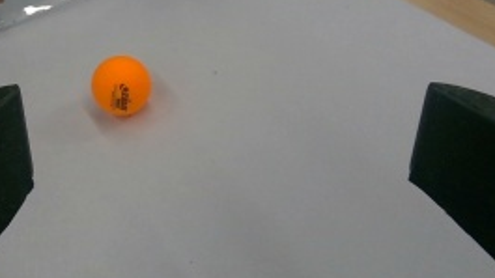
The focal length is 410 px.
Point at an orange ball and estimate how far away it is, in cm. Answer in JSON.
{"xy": [122, 77], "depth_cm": 25.9}
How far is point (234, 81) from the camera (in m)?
0.304
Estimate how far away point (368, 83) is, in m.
0.303
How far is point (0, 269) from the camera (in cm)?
21.0
